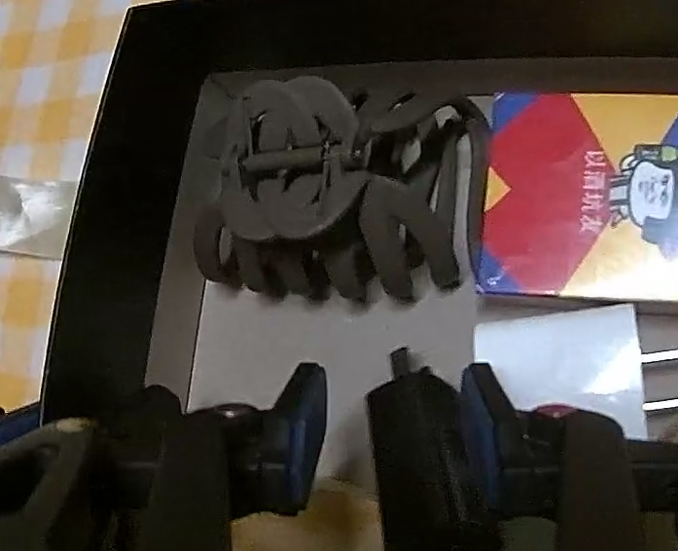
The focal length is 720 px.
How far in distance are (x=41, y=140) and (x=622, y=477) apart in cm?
28.1

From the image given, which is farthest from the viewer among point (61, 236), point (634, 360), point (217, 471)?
point (61, 236)

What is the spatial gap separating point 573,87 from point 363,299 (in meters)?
0.089

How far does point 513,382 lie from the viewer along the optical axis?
0.572 ft

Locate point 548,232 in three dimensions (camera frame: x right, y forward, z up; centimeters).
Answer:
(5.5, 18.6, 1.1)

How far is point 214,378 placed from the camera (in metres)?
0.237

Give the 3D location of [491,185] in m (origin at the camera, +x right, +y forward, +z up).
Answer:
(0.042, 0.195, 0.025)

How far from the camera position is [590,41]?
0.584 ft

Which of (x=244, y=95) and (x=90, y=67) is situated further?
(x=90, y=67)

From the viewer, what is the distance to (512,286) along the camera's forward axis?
0.615 feet

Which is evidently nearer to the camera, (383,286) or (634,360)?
(634,360)

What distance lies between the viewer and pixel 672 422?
6.47 inches

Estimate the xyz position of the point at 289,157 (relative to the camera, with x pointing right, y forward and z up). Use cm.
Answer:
(-1.3, 18.6, 3.1)

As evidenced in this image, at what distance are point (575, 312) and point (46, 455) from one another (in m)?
0.146

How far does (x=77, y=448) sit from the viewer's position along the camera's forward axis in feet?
0.287

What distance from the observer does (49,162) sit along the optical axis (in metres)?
0.287

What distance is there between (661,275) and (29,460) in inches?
5.95

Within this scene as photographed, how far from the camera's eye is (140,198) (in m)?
0.212

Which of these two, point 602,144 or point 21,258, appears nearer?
point 602,144

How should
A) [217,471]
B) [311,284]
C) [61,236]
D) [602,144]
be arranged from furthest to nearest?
1. [61,236]
2. [311,284]
3. [602,144]
4. [217,471]

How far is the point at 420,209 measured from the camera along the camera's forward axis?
0.614 feet

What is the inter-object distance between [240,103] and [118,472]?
127mm

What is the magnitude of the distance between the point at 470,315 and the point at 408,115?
0.061 metres
